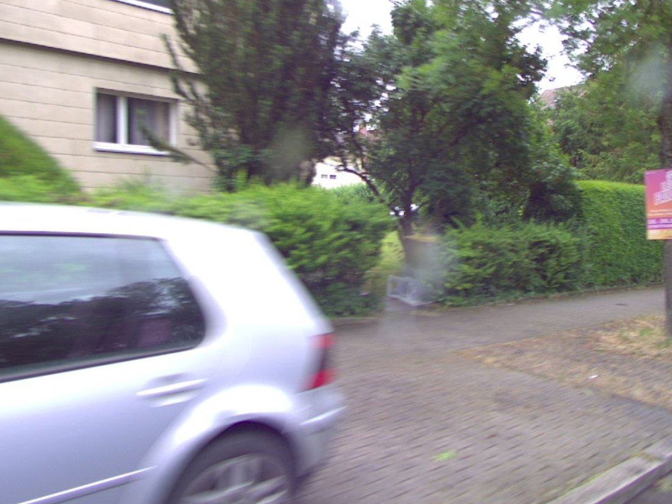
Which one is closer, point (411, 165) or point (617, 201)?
point (411, 165)

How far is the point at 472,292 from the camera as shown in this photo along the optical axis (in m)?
10.2

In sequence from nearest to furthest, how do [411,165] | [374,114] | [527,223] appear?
[374,114], [411,165], [527,223]

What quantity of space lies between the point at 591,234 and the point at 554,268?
1380 millimetres

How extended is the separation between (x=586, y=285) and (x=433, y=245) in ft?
16.2

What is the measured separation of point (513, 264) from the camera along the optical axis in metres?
10.8

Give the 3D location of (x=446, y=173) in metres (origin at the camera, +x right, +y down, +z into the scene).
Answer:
(1.89, -1.30, 10.02)

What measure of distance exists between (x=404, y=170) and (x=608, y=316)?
14.0 feet

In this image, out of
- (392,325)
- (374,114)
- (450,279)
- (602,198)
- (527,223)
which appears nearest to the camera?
(392,325)

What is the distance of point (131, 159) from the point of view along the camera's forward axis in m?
11.1

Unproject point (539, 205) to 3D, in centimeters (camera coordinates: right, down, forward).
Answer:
(460, -100, 1329)

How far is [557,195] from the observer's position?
12.3 metres

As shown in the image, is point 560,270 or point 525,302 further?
point 560,270

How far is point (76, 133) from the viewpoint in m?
10.4

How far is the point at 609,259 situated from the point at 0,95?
12.5 m

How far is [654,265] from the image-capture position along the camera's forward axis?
15.0 metres

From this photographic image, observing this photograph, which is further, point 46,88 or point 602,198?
point 602,198

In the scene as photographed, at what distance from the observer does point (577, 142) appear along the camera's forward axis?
2438cm

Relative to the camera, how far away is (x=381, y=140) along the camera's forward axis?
10121 mm

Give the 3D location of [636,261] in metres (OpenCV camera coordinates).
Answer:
(7.30, 0.21, 14.29)

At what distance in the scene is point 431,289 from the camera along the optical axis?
10040mm

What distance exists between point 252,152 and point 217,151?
508 mm

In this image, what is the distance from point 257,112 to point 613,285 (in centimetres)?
922
